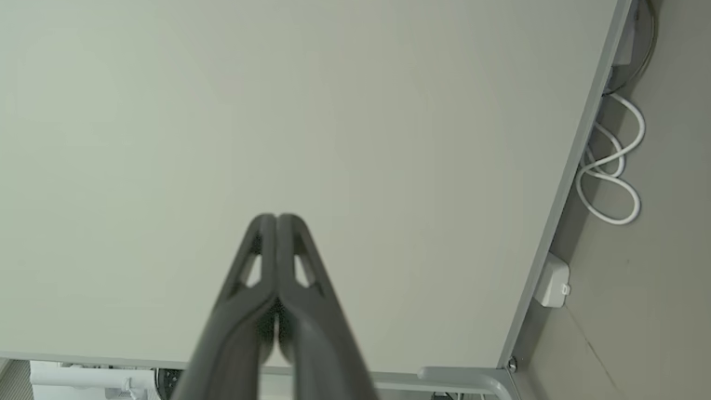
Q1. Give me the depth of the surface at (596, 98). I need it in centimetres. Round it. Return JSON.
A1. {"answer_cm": 76}

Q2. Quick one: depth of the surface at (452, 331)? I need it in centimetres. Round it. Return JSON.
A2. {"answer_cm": 99}

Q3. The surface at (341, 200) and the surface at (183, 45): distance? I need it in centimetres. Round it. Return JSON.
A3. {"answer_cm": 36}

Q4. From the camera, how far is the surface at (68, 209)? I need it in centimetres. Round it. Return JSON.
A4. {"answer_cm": 75}

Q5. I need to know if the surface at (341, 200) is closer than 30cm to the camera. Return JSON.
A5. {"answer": false}

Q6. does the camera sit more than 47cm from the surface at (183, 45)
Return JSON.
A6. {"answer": true}

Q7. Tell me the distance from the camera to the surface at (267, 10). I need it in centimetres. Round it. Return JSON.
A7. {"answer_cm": 64}

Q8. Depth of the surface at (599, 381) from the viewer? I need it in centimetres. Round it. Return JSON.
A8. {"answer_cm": 84}

